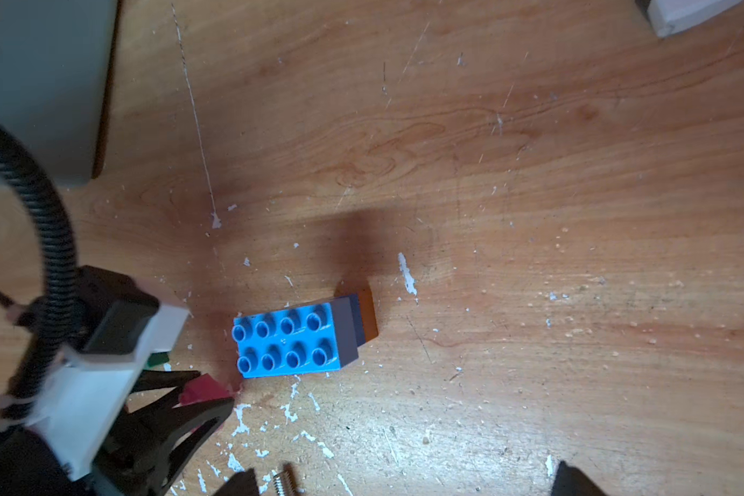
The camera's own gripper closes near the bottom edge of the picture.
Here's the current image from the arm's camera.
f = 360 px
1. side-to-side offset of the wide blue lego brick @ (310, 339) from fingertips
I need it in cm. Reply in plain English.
In the left-right direction, the wide blue lego brick @ (310, 339) is displaced from the claw by 5 centimetres to the left.
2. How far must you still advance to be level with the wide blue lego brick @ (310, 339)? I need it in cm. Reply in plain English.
The remaining forward travel before the fingers are even with the wide blue lego brick @ (310, 339) is 9 centimetres.
